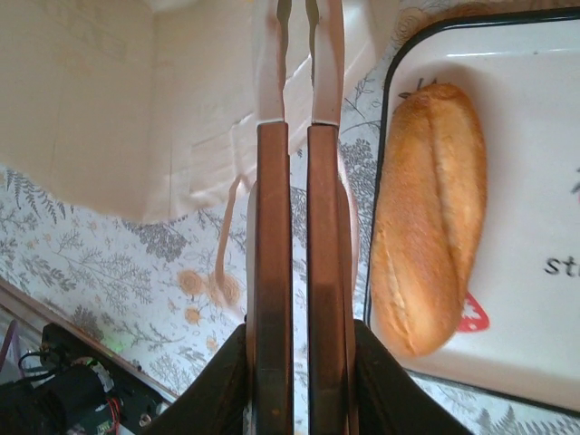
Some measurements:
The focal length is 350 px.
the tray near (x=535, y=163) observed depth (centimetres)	23.9
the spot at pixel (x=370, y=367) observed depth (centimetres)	6.6
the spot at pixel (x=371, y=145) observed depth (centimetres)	28.2
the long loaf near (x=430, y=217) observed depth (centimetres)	22.1
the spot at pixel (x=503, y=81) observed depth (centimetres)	23.7
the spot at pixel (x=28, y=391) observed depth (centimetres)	36.6
